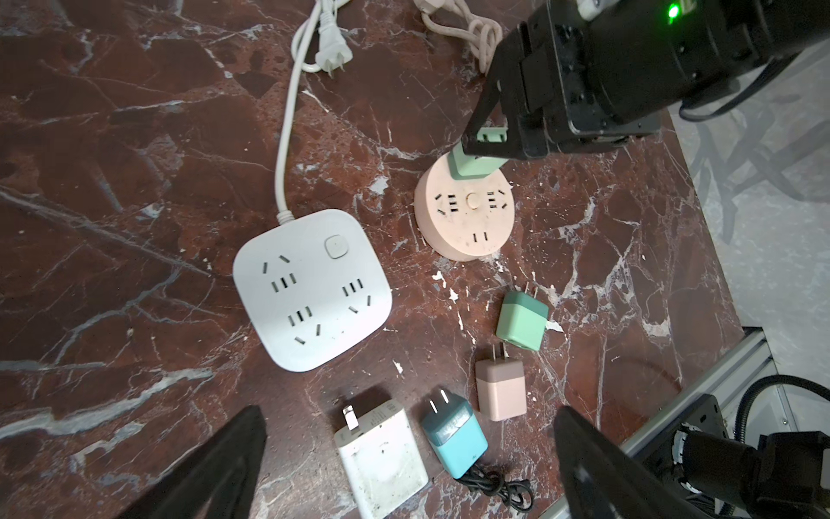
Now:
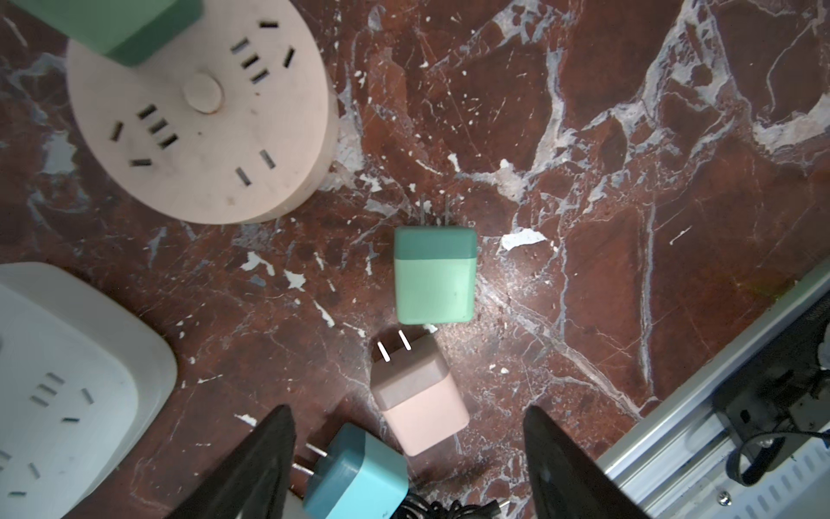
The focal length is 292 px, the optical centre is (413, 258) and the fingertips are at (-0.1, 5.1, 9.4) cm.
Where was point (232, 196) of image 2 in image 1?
[468, 242]
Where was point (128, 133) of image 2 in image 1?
[441, 199]
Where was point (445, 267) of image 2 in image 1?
[534, 317]
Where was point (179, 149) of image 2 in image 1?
[456, 215]
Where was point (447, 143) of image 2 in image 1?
[532, 266]
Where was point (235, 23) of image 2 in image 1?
[491, 186]
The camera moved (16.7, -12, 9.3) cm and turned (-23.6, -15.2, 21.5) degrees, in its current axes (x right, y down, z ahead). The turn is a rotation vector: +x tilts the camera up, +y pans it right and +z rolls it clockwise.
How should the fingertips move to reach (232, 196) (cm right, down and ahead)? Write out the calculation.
In image 1: (468, 242)
Lens distortion: small
Corrected for the turn = (468, 242) rotated by (23.6, 15.2, -21.5) degrees = (529, 63)
Parallax in x = 529 − 232 = 297 px
Pixels from centre = 529 − 413 = 116 px
Depth = (focal length × move right − pixels from centre × move ahead) / parallax = (292 × 16.7 − 116 × 9.3) / 297 = (4876.4 − 1078.8) / 297 = 3797.6 / 297 = 12.8 cm
Right of the camera = (x − centre x) × depth / focal length = (232 − 413) × 12.8 / 292 = -7.9 cm
Down from the camera = (y − centre y) × depth / focal length = (196 − 258) × 12.8 / 292 = -2.7 cm
Offset = (right, down, depth) − fingertips = (-7.9, -2.7, 12.8) − (-0.1, 5.1, 9.4) = (-7.8, -7.8, 3.4) cm
Between the fingers? no
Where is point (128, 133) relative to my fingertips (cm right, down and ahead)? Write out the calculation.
In image 1: (441, 199)
Lens distortion: small
Corrected for the turn = (441, 199) rotated by (23.6, 15.2, -21.5) degrees = (479, 22)
Parallax in x = 479 − 128 = 351 px
Pixels from centre = 479 − 413 = 66 px
Depth = (focal length × move right − pixels from centre × move ahead) / parallax = (292 × 16.7 − 66 × 9.3) / 351 = (4876.4 − 613.8) / 351 = 4262.6 / 351 = 12.1 cm
Right of the camera ≈ -11.9 cm
Down from the camera ≈ -4.9 cm
Offset = (right, down, depth) − fingertips = (-11.9, -4.9, 12.1) − (-0.1, 5.1, 9.4) = (-11.8, -10.0, 2.7) cm
Between the fingers? no
